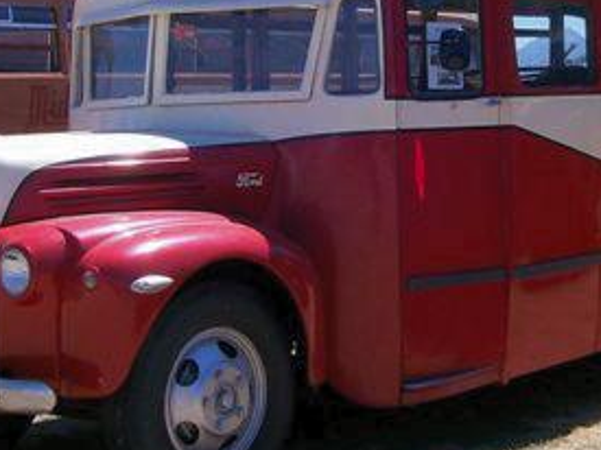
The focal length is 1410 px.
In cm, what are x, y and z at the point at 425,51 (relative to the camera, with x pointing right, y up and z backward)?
(57, 79, -642)

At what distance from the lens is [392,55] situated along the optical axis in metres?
6.30

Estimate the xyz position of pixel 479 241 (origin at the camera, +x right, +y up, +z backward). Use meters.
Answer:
(0.86, -0.08, -6.74)

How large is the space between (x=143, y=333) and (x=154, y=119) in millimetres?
1700

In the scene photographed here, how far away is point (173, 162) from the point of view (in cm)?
628

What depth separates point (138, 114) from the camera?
7.05 meters

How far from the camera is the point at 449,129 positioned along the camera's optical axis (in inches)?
257

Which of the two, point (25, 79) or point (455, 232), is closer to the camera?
point (455, 232)

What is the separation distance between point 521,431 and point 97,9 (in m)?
3.11

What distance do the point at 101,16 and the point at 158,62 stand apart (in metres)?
0.55

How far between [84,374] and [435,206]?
1873 mm

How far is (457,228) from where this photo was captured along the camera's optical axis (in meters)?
6.62

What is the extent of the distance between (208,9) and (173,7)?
21cm

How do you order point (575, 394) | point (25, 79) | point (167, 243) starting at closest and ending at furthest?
point (167, 243) → point (575, 394) → point (25, 79)

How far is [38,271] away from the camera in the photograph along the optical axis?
5533 millimetres

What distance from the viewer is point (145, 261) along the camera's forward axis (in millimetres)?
5546

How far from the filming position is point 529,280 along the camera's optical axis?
7.03 m

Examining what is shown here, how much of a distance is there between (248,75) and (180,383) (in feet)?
5.26

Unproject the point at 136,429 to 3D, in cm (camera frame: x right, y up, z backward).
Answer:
(-64, -80, -564)

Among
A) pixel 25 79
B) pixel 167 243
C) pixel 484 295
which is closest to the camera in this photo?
pixel 167 243

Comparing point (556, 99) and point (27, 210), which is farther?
point (556, 99)

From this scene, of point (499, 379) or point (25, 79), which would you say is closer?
point (499, 379)

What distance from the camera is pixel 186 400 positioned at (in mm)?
5821
